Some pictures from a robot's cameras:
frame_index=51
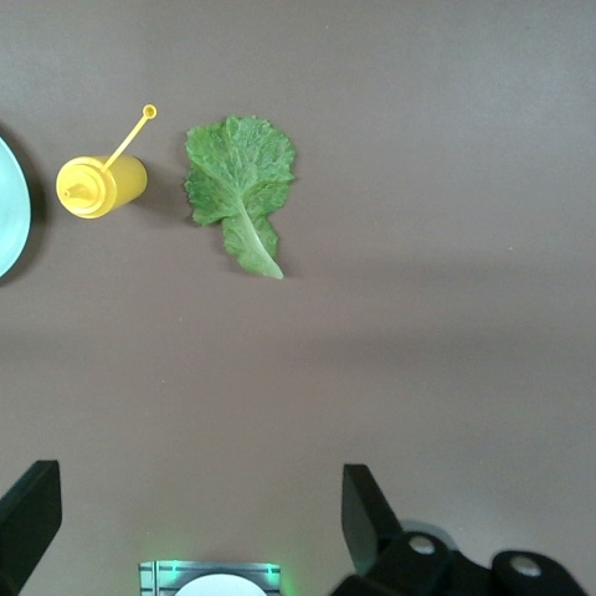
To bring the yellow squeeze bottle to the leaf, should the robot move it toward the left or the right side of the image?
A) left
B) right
B

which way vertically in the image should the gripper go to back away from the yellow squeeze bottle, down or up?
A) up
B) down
B

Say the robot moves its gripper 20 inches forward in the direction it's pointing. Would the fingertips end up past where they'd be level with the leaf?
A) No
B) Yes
B

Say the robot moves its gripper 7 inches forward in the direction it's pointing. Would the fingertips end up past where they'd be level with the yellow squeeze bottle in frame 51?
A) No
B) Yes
A

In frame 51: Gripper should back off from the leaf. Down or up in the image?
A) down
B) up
A

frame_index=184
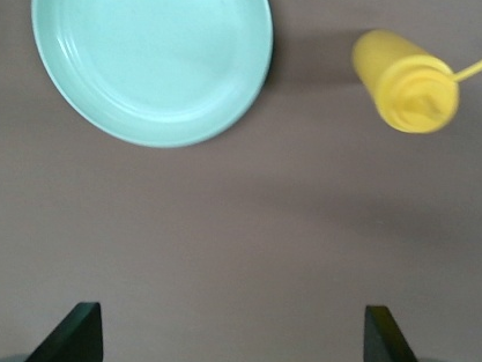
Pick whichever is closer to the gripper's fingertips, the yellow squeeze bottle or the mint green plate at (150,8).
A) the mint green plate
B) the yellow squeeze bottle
B

